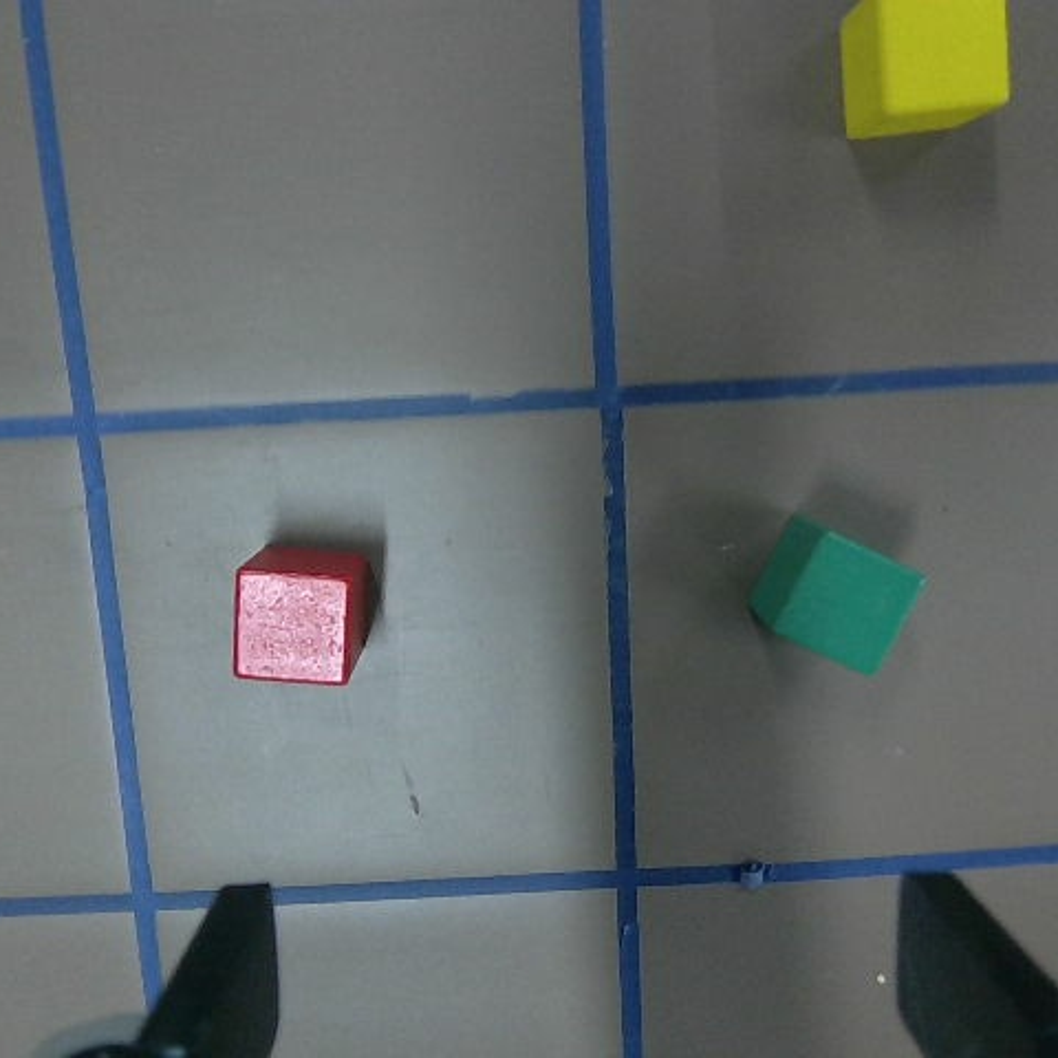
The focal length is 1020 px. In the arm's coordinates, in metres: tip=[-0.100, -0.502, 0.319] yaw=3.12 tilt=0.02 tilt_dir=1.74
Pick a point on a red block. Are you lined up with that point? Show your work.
Red block: at (305, 600)
Going straight down, the gripper lands at: (528, 564)
Gap right in the picture ≈ -0.098 m
Gap up in the picture ≈ -0.006 m
Picture right, in the arm's axes = (cos(yaw), sin(yaw)) = (cos(3.12), sin(3.12)) = (-1.000, 0.022)
Picture up, in the arm's axes = (-sin(yaw), cos(yaw)) = (-0.022, -1.000)
Move = gap right × picture right + gap up × picture up = -0.098 × (-1.000, 0.022) + (-0.006) × (-0.022, -1.000) = (0.098, 0.004) m
Target = tip + move = (-0.100, -0.502) + (0.098, 0.004) = (-0.002, -0.498) m
Length of the move = √(0.098² + 0.004²) = 0.098 m
Lined up (within 0.02 m)? 0.098 ≥ 0.02, so no
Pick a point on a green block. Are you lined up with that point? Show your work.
Green block: at (834, 596)
Going straight down, the gripper lands at: (528, 564)
Gap right in the picture ≈ 0.129 m
Gap up in the picture ≈ -0.008 m
Picture right, in the arm's axes = (cos(yaw), sin(yaw)) = (cos(3.12), sin(3.12)) = (-1.000, 0.022)
Picture up, in the arm's axes = (-sin(yaw), cos(yaw)) = (-0.022, -1.000)
Move = gap right × picture right + gap up × picture up = 0.129 × (-1.000, 0.022) + (-0.008) × (-0.022, -1.000) = (-0.129, 0.011) m
Target = tip + move = (-0.100, -0.502) + (-0.129, 0.011) = (-0.229, -0.491) m
Length of the move = √((-0.129)² + 0.011²) = 0.129 m
Lined up (within 0.02 m)? 0.129 ≥ 0.02, so no
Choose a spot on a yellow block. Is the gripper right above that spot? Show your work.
Yellow block: at (922, 60)
Going straight down, the gripper lands at: (528, 564)
Gap right in the picture ≈ 0.156 m
Gap up in the picture ≈ 0.207 m
Picture right, in the arm's axes = (cos(yaw), sin(yaw)) = (cos(3.12), sin(3.12)) = (-1.000, 0.022)
Picture up, in the arm's axes = (-sin(yaw), cos(yaw)) = (-0.022, -1.000)
Move = gap right × picture right + gap up × picture up = 0.156 × (-1.000, 0.022) + 0.207 × (-0.022, -1.000) = (-0.161, -0.204) m
Target = tip + move = (-0.100, -0.502) + (-0.161, -0.204) = (-0.261, -0.706) m
Length of the move = √((-0.161)² + (-0.204)²) = 0.260 m
Lined up (within 0.02 m)? 0.260 ≥ 0.02, so no
